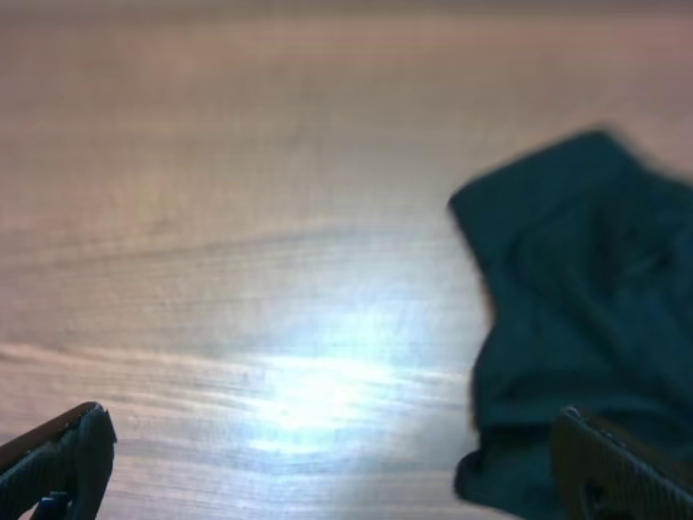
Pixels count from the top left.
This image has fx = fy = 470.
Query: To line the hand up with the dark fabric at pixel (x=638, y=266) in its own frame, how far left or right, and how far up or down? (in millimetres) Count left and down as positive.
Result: -249, 92
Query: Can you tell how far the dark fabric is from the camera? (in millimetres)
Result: 379
